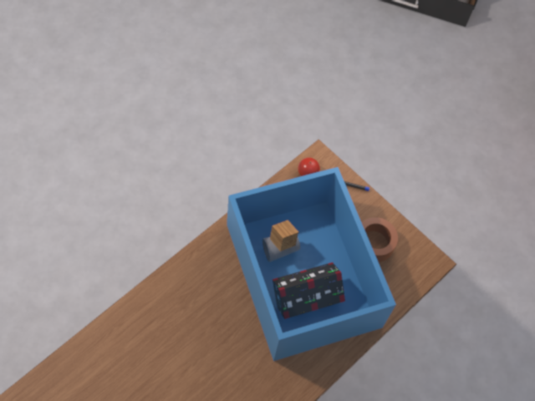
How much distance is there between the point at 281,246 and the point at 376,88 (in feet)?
4.765

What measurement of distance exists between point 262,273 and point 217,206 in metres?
0.938

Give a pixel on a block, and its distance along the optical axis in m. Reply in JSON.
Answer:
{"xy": [283, 236], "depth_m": 2.129}

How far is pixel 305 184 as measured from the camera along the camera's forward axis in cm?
217.3

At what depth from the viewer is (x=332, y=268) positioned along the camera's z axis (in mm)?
2130

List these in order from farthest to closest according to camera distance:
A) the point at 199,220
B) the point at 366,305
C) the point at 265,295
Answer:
the point at 199,220
the point at 366,305
the point at 265,295

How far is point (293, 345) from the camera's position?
2.031 metres

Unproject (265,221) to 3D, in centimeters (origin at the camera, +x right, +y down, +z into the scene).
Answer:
(-0.6, 5.8, 227.5)

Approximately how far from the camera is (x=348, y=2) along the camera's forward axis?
3.616 metres

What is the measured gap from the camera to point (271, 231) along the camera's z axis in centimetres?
216.6

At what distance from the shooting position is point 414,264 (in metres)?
2.250

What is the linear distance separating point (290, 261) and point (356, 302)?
0.207 meters

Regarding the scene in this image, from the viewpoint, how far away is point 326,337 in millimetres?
2068

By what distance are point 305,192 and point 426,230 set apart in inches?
41.04

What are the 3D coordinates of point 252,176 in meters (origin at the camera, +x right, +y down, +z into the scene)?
(-0.056, -0.091, 3.180)

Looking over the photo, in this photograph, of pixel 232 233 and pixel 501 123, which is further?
pixel 501 123

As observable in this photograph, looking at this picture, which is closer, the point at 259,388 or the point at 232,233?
the point at 259,388

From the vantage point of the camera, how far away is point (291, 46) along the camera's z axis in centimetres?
348.4
